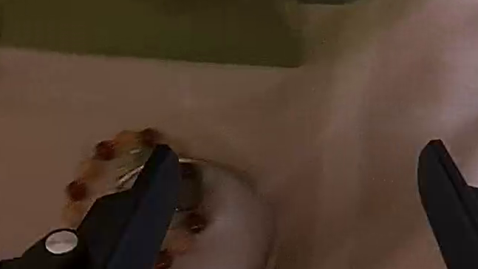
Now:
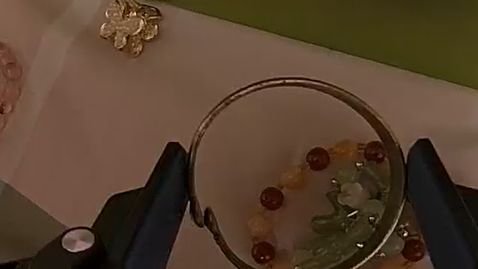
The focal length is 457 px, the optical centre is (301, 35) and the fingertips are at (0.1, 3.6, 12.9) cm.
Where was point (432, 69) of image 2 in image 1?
[192, 54]
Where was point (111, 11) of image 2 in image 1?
out of view
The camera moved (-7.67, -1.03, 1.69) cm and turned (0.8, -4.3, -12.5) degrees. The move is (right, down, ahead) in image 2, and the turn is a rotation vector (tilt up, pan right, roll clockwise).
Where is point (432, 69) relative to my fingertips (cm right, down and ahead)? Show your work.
In image 1: (192, 54)
Lens distortion: small
Without the rotation = (192, 54) rotated by (-0.8, 4.3, 12.5) degrees = (225, 40)
Shift in x = 225 - 432 = -207 px
Pixels from centre = 225 - 301 = -76 px
Depth = (focal length × move right - pixels from centre × move ahead) / shift = (457 × (-7.67) - (-76) × 1.69) / (-207) = (-3505.19 - (-128.44)) / (-207) = -3376.75 / (-207) = 16.3 cm
Right of the camera = (x - centre x) × depth / focal length = (432 - 301) × 16.3 / 457 = 4.7 cm
Down from the camera = (y - centre y) × depth / focal length = (69 - 35) × 16.3 / 457 = 1.2 cm
From the fingertips = (right, down, depth) - fingertips = (4.7, 1.2, 16.3) - (0.1, 3.6, 12.9) = (4.6, -2.4, 3.4) cm
Between the fingers? no
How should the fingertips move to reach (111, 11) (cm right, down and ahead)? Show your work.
In image 1: out of view, so can't triangulate
Depth by eye ≈ 17.0 cm
Right of the camera ≈ -7.5 cm
Down from the camera ≈ -1.0 cm
From the fingertips = (right, down, depth) - fingertips = (-7.5, -1.0, 17.0) - (0.1, 3.6, 12.9) = (-7.6, -4.6, 4.1) cm
Between the fingers? no
